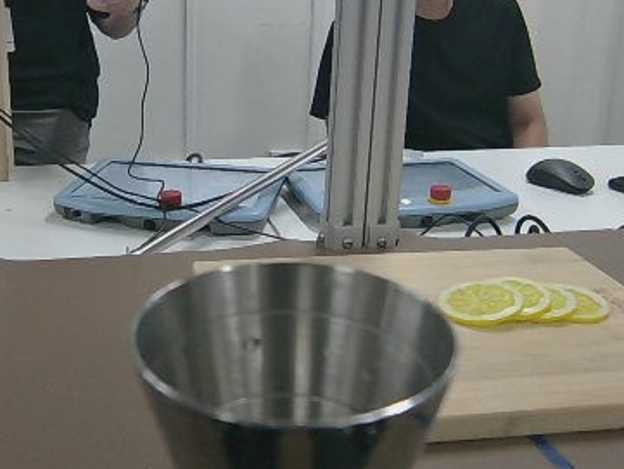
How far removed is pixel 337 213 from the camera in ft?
2.34

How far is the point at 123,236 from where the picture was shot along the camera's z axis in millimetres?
1029

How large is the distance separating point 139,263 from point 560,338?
33.8 cm

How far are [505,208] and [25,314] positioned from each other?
754 mm

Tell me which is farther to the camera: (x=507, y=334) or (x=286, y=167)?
(x=286, y=167)

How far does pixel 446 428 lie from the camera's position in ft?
1.53

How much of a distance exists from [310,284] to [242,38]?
2487mm

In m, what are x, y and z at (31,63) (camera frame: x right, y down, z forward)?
(-0.547, -0.335, 1.512)

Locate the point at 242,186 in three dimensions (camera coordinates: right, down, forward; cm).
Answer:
(-9.3, -6.5, 108.0)

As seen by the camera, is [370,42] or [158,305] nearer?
[158,305]

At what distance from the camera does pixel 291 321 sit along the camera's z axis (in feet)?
0.65

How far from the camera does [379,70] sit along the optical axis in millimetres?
677

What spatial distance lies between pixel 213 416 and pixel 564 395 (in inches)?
15.37

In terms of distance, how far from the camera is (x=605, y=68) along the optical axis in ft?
8.87

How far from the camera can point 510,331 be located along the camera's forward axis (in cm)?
56.8

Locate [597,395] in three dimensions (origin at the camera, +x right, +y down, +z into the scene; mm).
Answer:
(165, 93, 498)

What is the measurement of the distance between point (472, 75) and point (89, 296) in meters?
1.33

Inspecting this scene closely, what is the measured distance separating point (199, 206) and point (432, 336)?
2.951ft

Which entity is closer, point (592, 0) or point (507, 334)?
point (507, 334)

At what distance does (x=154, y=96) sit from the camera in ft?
8.38

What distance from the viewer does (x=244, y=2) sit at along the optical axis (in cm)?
254.7

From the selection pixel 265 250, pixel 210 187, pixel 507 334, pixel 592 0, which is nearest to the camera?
pixel 507 334

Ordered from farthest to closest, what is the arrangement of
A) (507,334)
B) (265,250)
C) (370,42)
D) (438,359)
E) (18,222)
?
(18,222) → (265,250) → (370,42) → (507,334) → (438,359)
